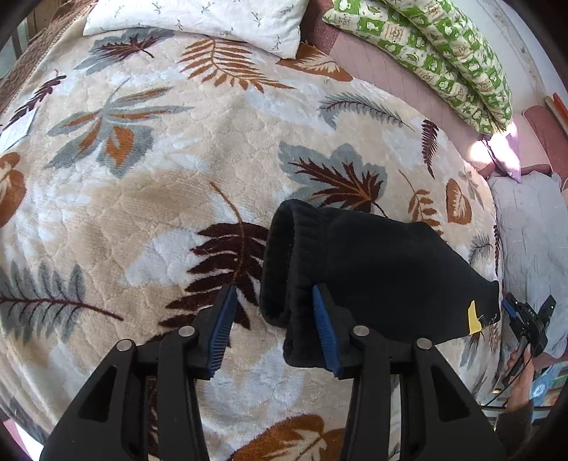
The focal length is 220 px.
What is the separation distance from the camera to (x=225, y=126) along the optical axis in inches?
7.52

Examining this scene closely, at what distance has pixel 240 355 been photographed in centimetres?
13.7

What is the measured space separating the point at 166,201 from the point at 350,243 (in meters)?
0.135

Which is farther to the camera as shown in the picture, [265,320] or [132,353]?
[265,320]

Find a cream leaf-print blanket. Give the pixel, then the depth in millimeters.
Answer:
(149, 198), 143 millimeters

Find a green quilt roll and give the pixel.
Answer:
(443,53)

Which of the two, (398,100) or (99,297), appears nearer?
(99,297)

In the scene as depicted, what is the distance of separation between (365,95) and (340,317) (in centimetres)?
40.4

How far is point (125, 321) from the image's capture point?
0.115 meters

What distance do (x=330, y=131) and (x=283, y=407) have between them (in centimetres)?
29.5

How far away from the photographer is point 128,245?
0.130m

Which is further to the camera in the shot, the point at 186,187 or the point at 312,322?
the point at 186,187

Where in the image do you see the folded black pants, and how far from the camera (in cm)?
(383, 269), 13.5 cm

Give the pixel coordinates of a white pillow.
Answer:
(212, 17)

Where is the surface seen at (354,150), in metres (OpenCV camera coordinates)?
(0.103, -0.103, 0.250)

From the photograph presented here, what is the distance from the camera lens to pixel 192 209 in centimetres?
15.5

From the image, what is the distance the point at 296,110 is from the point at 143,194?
0.200 meters

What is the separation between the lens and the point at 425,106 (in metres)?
0.363

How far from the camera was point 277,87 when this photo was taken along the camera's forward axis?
0.793 ft

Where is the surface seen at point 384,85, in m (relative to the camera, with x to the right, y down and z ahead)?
(0.247, -0.326, 0.356)

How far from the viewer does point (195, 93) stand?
19.5cm
